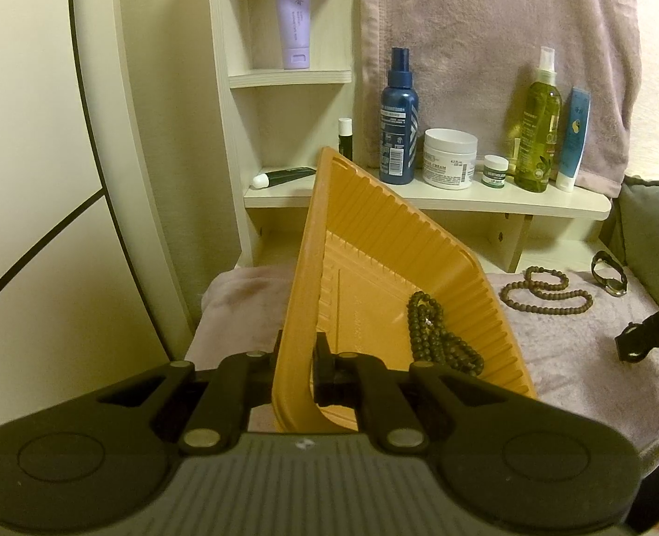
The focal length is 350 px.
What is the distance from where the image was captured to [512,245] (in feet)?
1.308

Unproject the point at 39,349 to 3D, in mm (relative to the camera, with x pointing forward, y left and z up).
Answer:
(272, 315, -94)

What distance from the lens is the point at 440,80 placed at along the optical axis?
346 mm

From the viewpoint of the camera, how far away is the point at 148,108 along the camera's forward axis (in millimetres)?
381

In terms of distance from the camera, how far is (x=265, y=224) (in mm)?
430

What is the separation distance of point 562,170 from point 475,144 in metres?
0.158

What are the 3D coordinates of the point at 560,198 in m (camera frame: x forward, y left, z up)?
(0.365, -0.299, 0.085)

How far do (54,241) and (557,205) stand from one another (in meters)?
0.599

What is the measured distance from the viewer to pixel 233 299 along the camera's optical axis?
363mm

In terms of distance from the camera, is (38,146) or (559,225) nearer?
(38,146)

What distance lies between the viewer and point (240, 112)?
1.074ft

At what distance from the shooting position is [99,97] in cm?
32.8

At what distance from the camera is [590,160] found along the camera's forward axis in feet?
1.249

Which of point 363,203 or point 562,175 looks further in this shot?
point 562,175

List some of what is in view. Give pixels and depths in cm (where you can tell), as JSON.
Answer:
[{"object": "orange plastic tray", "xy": [359, 248], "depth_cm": 34.3}, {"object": "dark bead necklace", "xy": [433, 337]}]

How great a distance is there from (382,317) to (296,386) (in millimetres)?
200

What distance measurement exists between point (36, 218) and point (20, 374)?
0.170 meters

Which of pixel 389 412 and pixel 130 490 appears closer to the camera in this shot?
pixel 130 490
